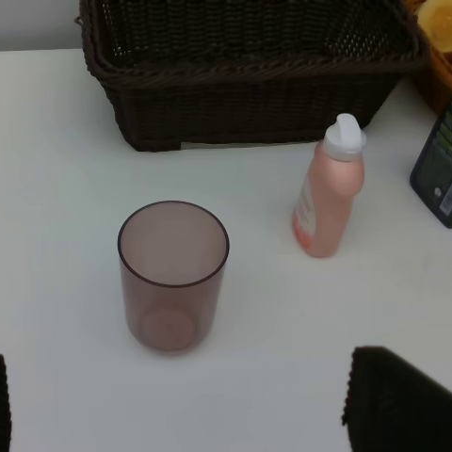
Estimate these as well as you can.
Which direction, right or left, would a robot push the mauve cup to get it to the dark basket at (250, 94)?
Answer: Right.
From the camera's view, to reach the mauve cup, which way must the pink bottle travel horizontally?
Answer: Left.
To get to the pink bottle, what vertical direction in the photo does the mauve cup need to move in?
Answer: Up.
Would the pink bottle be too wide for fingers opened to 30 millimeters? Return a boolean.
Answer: True
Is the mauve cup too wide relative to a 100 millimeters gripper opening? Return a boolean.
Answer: False
